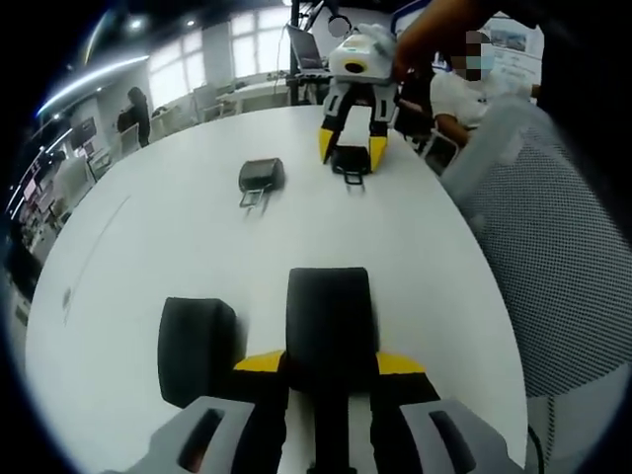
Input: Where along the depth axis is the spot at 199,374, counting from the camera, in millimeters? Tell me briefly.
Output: From where the picture was taken, the spot at 199,374 is about 92 millimeters away.
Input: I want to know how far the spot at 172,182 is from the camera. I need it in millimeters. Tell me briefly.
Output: Seen from the camera, the spot at 172,182 lies at a depth of 287 millimeters.
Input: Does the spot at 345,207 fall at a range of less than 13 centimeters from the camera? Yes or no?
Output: no
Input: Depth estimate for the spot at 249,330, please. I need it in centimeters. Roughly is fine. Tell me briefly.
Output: The range from the camera to the spot at 249,330 is 14 centimeters.
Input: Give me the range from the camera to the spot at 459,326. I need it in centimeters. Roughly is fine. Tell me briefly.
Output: The spot at 459,326 has a depth from the camera of 13 centimeters.
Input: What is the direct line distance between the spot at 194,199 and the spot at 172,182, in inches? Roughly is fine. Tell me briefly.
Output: The distance separating the spot at 194,199 and the spot at 172,182 is roughly 5 inches.
